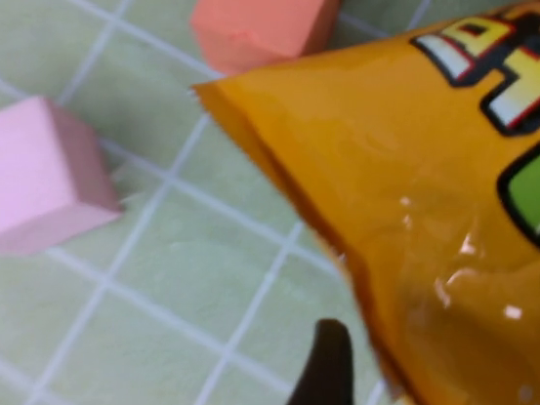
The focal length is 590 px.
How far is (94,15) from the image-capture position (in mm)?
220

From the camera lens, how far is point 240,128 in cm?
16.7

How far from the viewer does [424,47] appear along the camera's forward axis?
0.475ft

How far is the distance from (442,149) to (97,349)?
13.1 centimetres

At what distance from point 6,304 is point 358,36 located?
0.15m

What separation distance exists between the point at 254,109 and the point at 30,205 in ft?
0.23

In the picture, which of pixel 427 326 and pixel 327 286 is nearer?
pixel 427 326

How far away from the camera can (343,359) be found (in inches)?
3.83

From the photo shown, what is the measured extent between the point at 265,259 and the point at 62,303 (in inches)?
2.72

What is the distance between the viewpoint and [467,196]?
0.418 ft

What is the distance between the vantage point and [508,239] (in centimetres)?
12.3

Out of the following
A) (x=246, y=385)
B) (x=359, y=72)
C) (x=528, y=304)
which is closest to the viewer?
(x=528, y=304)

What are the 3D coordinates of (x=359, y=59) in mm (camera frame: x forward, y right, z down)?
(153, 23, -37)

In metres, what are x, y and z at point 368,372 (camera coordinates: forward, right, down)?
(0.193, 0.032, 0.055)

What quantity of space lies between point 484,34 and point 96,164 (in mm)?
126

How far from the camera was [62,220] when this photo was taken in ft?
0.59

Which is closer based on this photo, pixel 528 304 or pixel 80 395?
pixel 528 304

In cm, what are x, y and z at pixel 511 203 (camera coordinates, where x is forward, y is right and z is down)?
(12.4, 5.1, 0.0)

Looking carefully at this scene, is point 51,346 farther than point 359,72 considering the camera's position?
Yes

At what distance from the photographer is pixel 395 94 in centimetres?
14.1

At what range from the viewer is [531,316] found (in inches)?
4.73

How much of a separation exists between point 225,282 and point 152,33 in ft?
0.31

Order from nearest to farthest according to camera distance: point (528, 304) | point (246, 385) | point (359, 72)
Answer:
point (528, 304), point (359, 72), point (246, 385)
